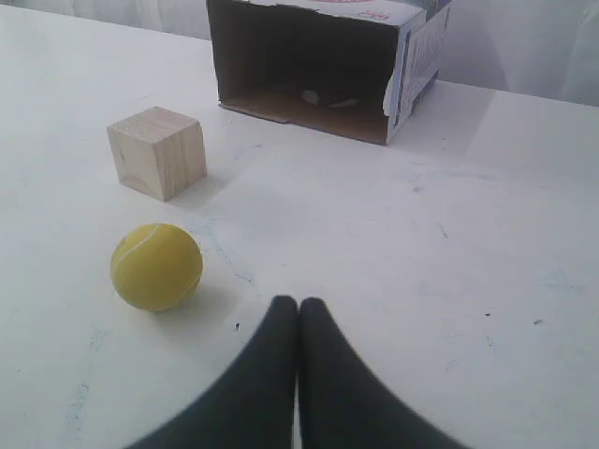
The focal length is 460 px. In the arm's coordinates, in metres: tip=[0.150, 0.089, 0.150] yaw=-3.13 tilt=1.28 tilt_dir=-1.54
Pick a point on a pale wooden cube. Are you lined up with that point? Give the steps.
Pale wooden cube: at (157, 152)
Where the gripper would land if lowered straight down: below the image
Gap right in the image: about -0.130 m
Gap up in the image: about 0.286 m
Image right, in the arm's axes = (cos(yaw), sin(yaw)) = (cos(-3.13), sin(-3.13)) = (-1.000, -0.012)
Image up, in the arm's axes = (-sin(yaw), cos(yaw)) = (0.012, -1.000)
Move = gap right * image right + gap up * image up = -0.130 * (-1.000, -0.012) + 0.286 * (0.012, -1.000) = (0.133, -0.284) m
New position = tip + move = (0.150, 0.089) + (0.133, -0.284) = (0.283, -0.195) m
Length of the move = sqrt(0.133^2 + (-0.284)^2) = 0.314 m
Lined up (within 0.02 m)? 0.314 >= 0.02, so no
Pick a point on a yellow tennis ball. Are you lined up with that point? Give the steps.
Yellow tennis ball: at (156, 267)
Where the gripper would land if lowered straight down: below the image
Gap right in the image: about -0.096 m
Gap up in the image: about 0.141 m
Image right, in the arm's axes = (cos(yaw), sin(yaw)) = (cos(-3.13), sin(-3.13)) = (-1.000, -0.012)
Image up, in the arm's axes = (-sin(yaw), cos(yaw)) = (0.012, -1.000)
Move = gap right * image right + gap up * image up = -0.096 * (-1.000, -0.012) + 0.141 * (0.012, -1.000) = (0.098, -0.140) m
New position = tip + move = (0.150, 0.089) + (0.098, -0.140) = (0.248, -0.051) m
Length of the move = sqrt(0.098^2 + (-0.140)^2) = 0.171 m
Lined up (within 0.02 m)? 0.171 >= 0.02, so no
